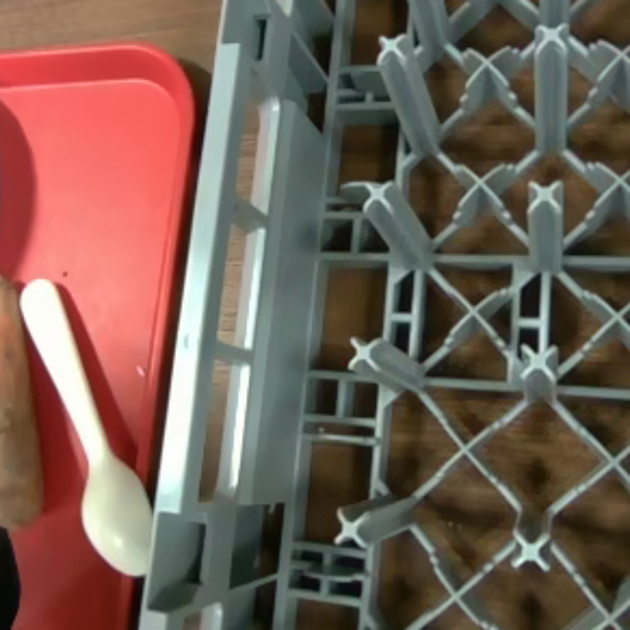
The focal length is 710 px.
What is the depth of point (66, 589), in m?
0.327
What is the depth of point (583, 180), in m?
0.293
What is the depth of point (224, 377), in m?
0.255
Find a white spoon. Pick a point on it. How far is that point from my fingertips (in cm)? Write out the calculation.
Where the fingertips would meet: at (349, 561), depth: about 9.5 cm
White spoon: at (113, 492), depth: about 31.2 cm
Forward = object depth - fingertip depth = 31.2 - 9.5 = 21.7 cm
Right of the fingertips: about -10.5 cm
Down from the fingertips: about 4.9 cm
Distance = sqrt(forward^2 + right^2 + down^2) = sqrt(21.7^2 + (-10.5)^2 + 4.9^2) = 24.6 cm
